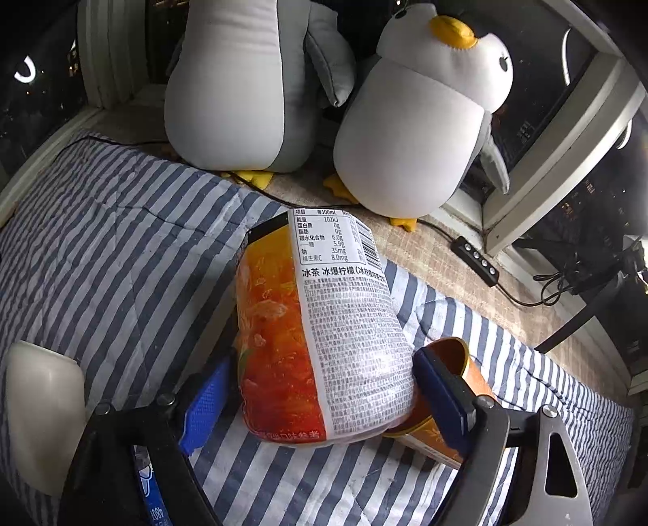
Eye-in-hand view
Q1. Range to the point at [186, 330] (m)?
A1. about 0.149m

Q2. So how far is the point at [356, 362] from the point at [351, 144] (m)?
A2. about 0.175m

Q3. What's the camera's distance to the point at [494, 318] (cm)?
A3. about 22.8cm

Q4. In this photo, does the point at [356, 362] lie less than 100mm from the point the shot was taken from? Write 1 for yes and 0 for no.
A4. 1

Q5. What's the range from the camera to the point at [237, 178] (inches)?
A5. about 8.7in

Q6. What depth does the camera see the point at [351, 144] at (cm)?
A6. about 18.6cm

